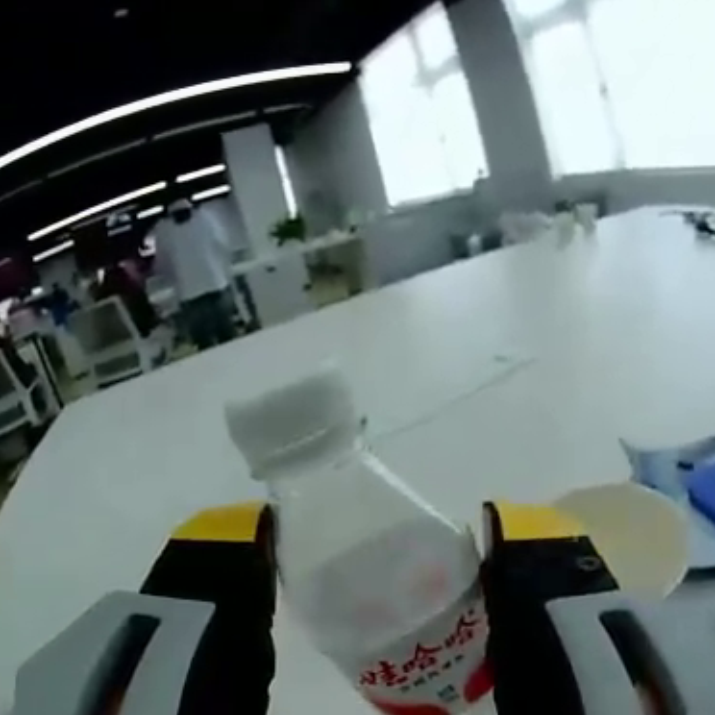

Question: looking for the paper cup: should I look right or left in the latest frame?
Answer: right

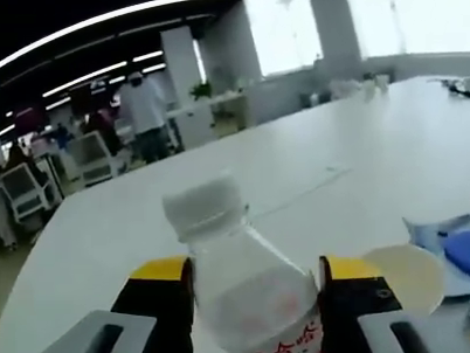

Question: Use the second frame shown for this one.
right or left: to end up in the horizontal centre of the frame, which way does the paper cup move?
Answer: left

